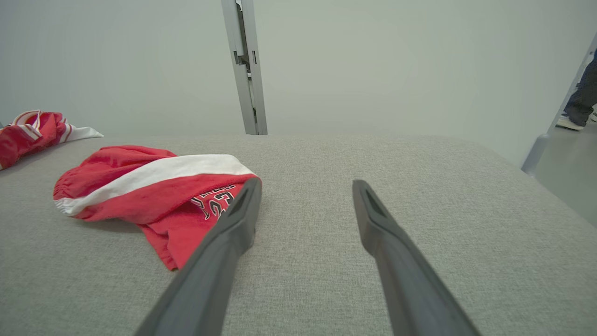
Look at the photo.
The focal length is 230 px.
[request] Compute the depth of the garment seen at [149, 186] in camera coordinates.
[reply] 22.9 cm
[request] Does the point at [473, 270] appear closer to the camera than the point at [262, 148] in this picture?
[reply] Yep
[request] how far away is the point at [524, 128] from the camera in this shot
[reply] 72.2 cm
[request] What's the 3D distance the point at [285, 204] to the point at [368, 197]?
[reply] 19.1 cm
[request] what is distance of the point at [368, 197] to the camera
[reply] 9.4 cm
